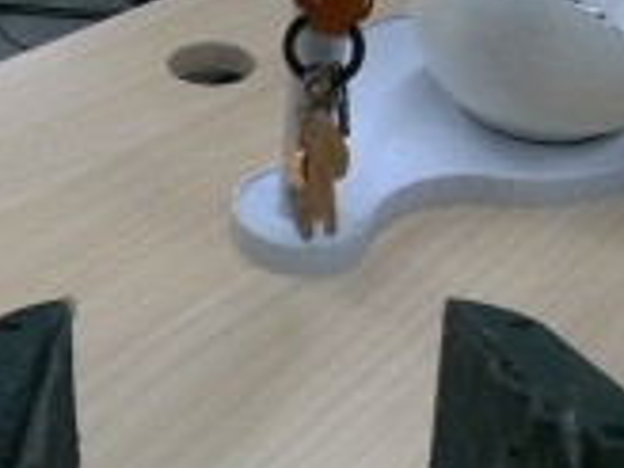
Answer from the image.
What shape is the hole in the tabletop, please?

Round

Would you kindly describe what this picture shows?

A tan figure-shaped charm on a black ring hangs from a post on a pale stand with a rounded white object, on a light wood-grain tabletop between two dark gripper jaws.

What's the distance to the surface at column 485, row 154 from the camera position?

38.8 centimetres

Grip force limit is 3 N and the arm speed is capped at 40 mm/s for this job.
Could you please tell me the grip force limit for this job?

3 N

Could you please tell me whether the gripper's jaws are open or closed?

Open

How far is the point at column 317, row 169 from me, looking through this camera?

30.2 centimetres

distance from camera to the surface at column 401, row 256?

35.1 centimetres

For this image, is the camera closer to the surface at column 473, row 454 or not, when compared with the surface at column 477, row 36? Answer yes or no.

Yes

